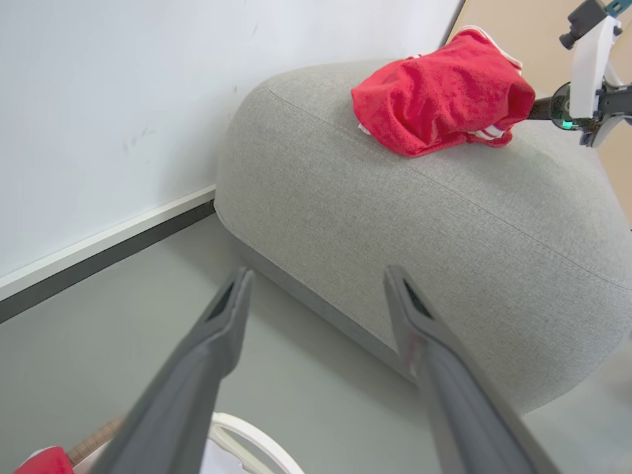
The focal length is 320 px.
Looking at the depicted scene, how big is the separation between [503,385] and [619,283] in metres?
0.16

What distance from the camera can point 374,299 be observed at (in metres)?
0.41

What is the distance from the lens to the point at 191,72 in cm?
47.2

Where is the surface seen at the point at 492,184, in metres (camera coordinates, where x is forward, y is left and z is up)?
(0.355, -0.193, 0.058)

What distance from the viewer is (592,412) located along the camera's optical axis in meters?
0.59

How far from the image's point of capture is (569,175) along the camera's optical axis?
408 mm

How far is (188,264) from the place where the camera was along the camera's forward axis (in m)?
0.58

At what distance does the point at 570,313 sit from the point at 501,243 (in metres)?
0.10

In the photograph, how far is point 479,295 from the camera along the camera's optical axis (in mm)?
345

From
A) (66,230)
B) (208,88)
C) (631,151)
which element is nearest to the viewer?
(66,230)

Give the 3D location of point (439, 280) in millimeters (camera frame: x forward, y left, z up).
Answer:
(360, -138, -49)

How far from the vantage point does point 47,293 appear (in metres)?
0.44

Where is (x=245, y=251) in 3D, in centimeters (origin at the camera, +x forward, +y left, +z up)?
(52.7, 11.6, -2.4)

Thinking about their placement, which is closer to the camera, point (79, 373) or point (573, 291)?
point (573, 291)

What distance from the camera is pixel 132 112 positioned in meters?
0.43

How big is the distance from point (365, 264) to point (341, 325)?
5.40 inches

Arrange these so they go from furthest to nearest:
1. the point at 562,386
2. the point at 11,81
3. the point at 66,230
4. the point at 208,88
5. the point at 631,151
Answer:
the point at 631,151
the point at 208,88
the point at 66,230
the point at 562,386
the point at 11,81

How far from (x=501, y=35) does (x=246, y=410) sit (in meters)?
1.45

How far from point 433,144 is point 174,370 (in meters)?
0.36

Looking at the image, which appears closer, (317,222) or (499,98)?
(499,98)

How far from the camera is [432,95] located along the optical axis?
1.094 feet

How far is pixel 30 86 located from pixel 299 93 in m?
0.29

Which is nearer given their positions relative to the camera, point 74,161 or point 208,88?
point 74,161
